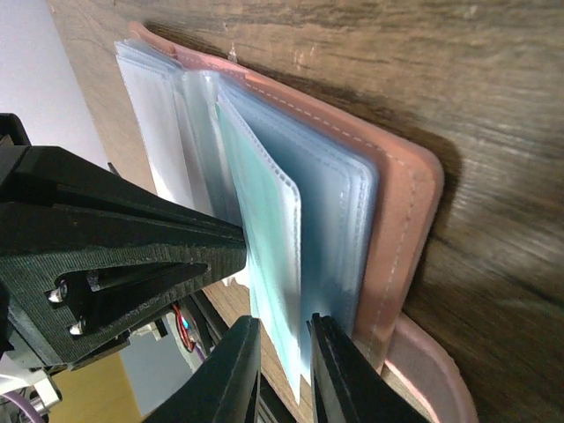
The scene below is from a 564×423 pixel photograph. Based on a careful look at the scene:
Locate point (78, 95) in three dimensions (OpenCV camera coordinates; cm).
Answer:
(-31.9, -18.3, 53.9)

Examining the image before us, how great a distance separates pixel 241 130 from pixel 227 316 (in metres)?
0.192

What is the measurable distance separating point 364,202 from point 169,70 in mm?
81

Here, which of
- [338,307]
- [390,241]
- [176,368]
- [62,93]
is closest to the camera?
[390,241]

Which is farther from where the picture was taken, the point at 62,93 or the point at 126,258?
the point at 62,93

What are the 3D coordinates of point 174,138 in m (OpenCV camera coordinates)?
(-0.041, -0.028, 0.132)

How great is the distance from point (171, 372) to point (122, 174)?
11.740 ft

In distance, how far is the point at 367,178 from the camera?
62 mm

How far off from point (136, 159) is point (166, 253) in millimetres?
235

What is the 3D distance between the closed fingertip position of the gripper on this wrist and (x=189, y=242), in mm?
45

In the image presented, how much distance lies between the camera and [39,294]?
0.102m

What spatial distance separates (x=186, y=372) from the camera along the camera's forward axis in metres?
3.438

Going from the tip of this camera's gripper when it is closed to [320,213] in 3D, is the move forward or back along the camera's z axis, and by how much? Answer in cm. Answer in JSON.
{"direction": "back", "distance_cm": 1.9}

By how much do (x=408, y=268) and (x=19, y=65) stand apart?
613mm

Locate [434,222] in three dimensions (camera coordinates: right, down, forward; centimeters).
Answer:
(2.8, 0.2, 6.1)

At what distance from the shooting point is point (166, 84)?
0.372ft

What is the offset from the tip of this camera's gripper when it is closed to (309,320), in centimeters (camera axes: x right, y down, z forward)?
(0.7, -0.2, 0.8)

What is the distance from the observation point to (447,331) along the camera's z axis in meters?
0.069

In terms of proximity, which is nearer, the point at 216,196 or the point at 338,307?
the point at 338,307

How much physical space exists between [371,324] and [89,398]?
4.013 metres

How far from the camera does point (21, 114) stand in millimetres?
509

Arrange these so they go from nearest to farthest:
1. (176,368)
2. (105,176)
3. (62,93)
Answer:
(105,176) < (62,93) < (176,368)

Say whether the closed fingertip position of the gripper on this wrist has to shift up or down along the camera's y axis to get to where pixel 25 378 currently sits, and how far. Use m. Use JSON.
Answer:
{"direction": "down", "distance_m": 0.121}

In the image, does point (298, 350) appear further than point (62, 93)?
No

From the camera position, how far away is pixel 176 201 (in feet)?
0.537

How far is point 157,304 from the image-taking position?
131 mm

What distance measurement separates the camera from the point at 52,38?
48.8cm
